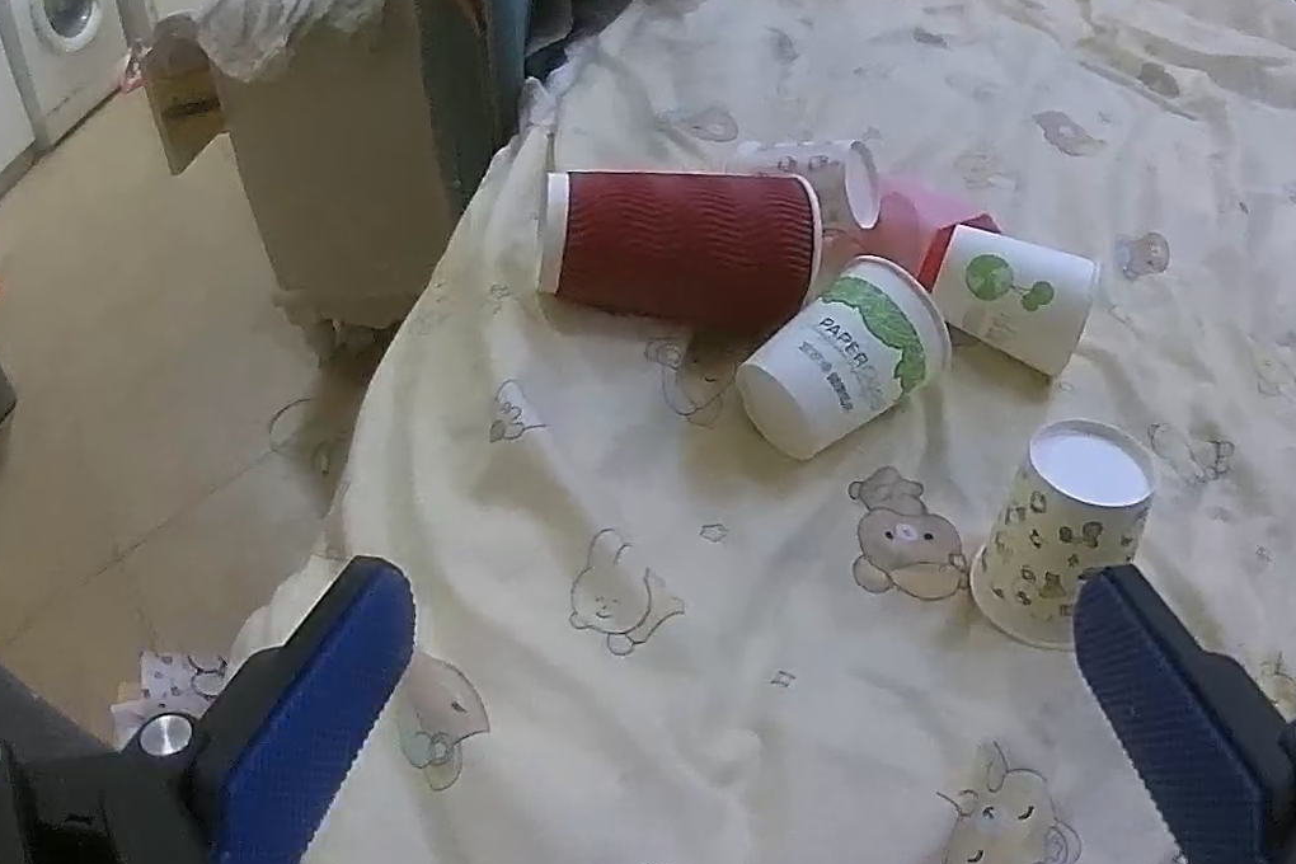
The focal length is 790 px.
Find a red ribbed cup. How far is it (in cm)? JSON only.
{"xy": [719, 254], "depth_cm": 36.5}
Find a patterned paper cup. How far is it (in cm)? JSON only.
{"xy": [1079, 501], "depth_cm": 25.6}
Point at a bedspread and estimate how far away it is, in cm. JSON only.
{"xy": [705, 798], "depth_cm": 21.0}
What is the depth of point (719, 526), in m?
0.325
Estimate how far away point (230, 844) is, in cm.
5.2
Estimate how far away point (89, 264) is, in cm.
127.7
